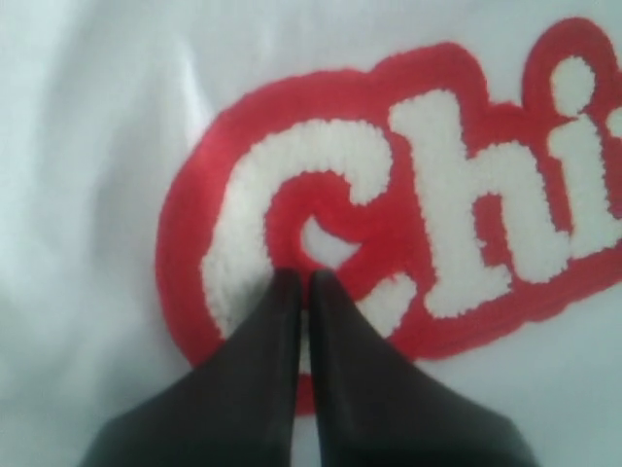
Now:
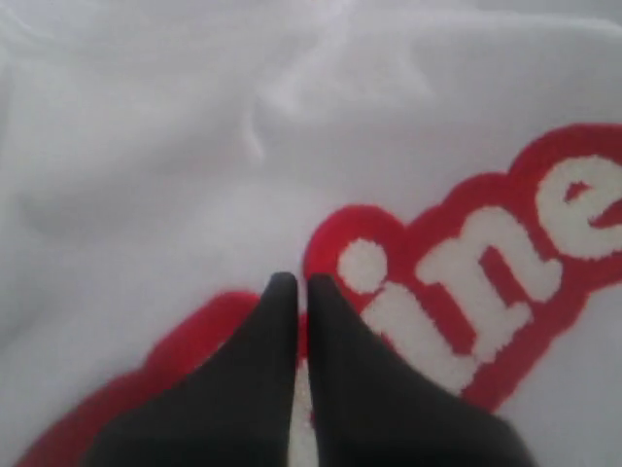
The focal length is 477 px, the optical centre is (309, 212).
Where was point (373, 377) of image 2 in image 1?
on the gripper
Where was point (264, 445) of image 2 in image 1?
on the gripper
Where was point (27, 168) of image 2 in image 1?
out of view
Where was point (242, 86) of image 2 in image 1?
out of view
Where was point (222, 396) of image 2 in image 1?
on the gripper
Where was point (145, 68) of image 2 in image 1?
out of view
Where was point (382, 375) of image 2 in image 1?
on the gripper
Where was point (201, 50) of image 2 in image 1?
out of view
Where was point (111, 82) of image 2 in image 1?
out of view
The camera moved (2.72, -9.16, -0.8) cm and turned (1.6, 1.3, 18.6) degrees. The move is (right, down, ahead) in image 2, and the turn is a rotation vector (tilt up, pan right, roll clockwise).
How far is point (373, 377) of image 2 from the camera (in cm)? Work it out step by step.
In image 1: it moves with the camera, so can't triangulate
Depth: about 7.1 cm
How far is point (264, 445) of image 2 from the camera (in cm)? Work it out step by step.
In image 1: it moves with the camera, so can't triangulate
Depth: about 5.0 cm
